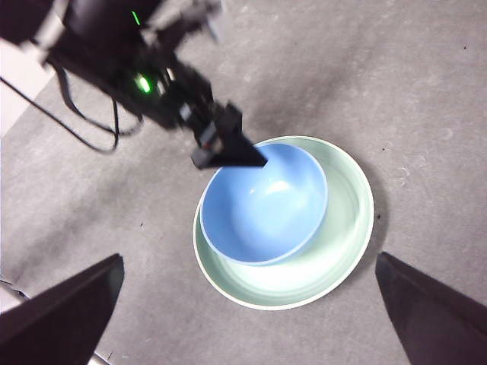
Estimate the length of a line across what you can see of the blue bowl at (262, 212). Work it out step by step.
Physical size: about 13.5 cm
Opposite edges: (207, 242), (322, 169)
Size in pixels = sqrt((322 - 207)^2 + (242 - 169)^2) = 136 px
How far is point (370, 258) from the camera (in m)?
0.333
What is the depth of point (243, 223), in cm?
39.3
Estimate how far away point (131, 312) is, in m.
0.403
